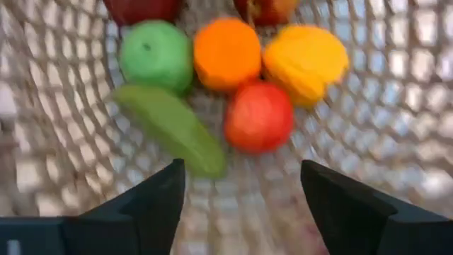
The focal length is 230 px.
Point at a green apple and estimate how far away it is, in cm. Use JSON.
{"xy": [156, 55], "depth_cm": 21.8}
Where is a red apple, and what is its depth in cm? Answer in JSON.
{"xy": [258, 117], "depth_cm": 20.3}
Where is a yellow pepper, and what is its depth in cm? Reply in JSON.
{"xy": [304, 59], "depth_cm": 21.9}
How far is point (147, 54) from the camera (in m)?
0.22
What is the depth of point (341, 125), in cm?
24.7
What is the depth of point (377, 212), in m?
0.06
